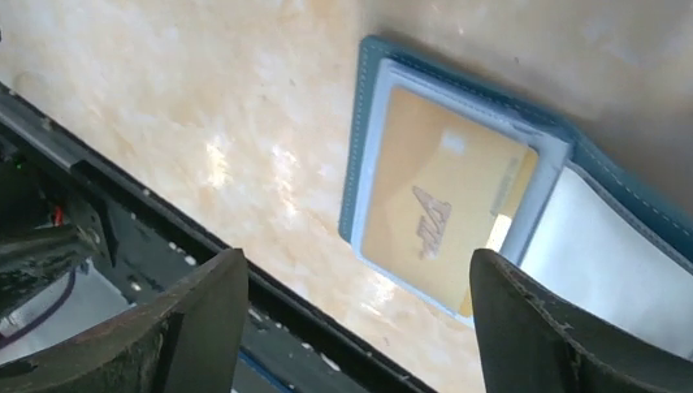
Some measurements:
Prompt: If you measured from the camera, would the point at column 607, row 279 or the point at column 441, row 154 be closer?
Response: point at column 607, row 279

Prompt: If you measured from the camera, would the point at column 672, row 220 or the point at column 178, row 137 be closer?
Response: point at column 672, row 220

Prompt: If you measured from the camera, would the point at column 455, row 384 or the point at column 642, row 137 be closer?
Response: point at column 642, row 137

